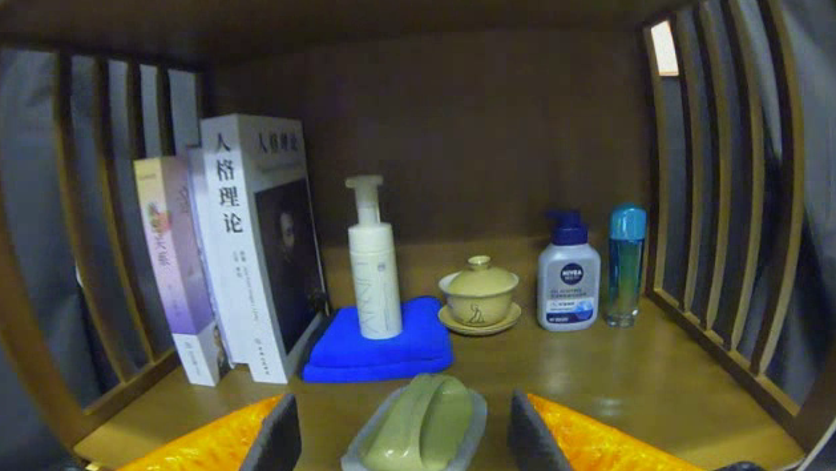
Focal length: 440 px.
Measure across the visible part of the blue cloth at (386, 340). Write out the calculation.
Real size ≈ 12.5 cm
Opposite edges: (312, 351), (448, 332)
Apparent size = √((448 - 312)² + (351 - 332)²) = 137 px
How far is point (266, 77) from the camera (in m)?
0.475
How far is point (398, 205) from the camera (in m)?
0.491
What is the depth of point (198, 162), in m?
0.336
